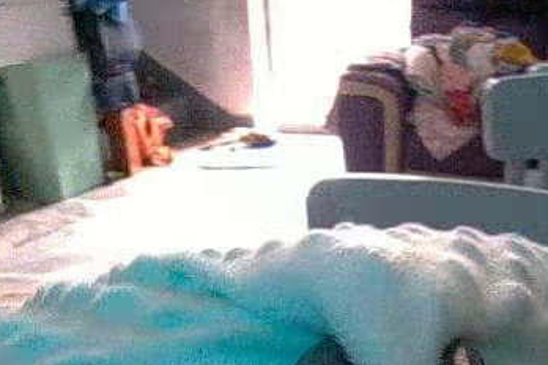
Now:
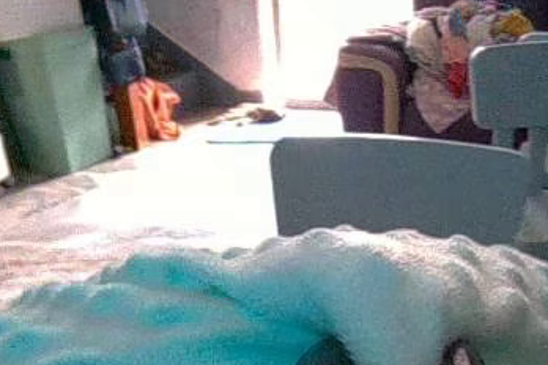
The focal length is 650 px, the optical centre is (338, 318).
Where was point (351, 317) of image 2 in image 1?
moved
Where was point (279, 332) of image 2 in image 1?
moved
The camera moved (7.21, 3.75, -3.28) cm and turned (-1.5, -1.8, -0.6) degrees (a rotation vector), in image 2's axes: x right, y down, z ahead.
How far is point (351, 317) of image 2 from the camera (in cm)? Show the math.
Same point in image 1: it moved, so can't triangulate
Depth by eye ~ 9.1 cm
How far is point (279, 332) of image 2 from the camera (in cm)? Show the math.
Same point in image 1: it moved, so can't triangulate
Depth by eye ~ 11.2 cm
